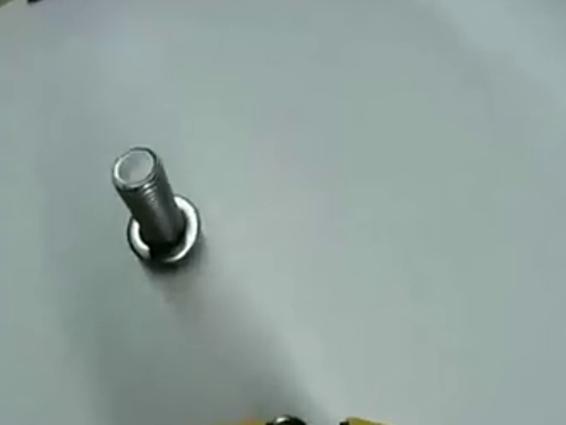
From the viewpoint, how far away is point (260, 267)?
175 mm

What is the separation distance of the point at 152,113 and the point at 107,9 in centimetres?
17.2

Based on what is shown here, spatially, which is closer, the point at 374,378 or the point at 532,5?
the point at 374,378

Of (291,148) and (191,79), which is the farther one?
(191,79)

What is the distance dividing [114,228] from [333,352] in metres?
0.13

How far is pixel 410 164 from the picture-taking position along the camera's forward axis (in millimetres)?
214

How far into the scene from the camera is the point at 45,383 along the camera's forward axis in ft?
0.45

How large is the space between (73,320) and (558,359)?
0.929 ft

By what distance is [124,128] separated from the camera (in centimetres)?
20.9

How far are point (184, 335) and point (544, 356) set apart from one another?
8.23 inches

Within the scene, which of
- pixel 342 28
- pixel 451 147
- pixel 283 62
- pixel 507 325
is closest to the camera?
pixel 507 325

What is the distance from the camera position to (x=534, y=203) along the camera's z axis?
21.4 centimetres

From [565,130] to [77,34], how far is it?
457mm

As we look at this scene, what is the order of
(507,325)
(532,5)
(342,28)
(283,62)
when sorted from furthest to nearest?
(532,5) → (342,28) → (283,62) → (507,325)

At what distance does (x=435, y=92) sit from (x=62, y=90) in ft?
0.92

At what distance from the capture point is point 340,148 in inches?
8.39

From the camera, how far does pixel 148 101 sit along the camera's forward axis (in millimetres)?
221

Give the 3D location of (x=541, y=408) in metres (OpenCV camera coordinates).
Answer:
(0.155, 0.110, 0.149)

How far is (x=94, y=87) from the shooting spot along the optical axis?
22.6cm

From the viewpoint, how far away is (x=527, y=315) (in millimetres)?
175

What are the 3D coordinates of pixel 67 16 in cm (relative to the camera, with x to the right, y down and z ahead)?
(-21.5, -20.8, 27.7)

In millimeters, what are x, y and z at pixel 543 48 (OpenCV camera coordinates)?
(322, -225, 334)

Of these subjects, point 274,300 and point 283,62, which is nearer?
point 274,300
